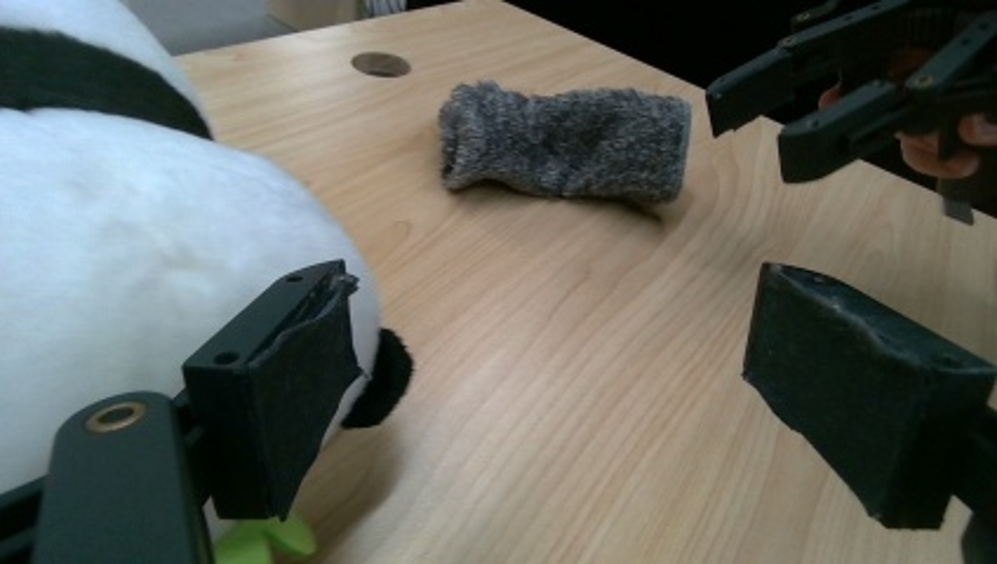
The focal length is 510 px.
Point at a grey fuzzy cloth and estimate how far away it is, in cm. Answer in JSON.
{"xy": [584, 144], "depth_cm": 31.8}
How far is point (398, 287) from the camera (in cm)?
25.0
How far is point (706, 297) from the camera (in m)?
0.285
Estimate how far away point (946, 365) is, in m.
0.061
